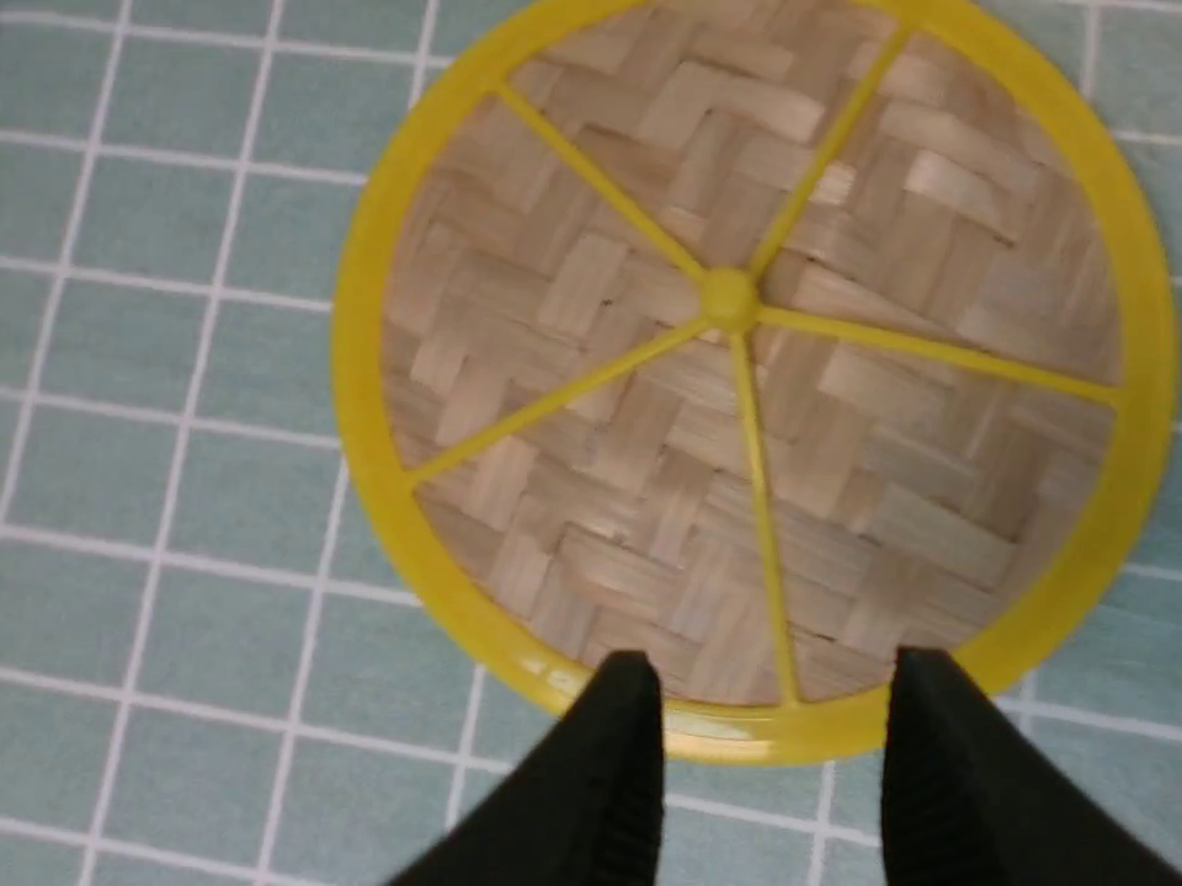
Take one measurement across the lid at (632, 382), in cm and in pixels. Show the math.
Real size ≈ 21.1 cm
Endpoints: (333, 382), (1177, 382)
Size in the image = 1177 - 333 = 844 px
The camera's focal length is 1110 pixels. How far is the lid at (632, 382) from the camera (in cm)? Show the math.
Depth = focal length · real size / size in the image = 1110 · 21.1 / 844 = 27.8 cm
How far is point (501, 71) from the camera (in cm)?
29.7
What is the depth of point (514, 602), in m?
0.27
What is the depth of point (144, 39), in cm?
32.7
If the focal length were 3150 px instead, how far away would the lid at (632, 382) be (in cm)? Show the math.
Depth = focal length · real size / size in the image = 3150 · 21.1 / 844 = 78.8 cm
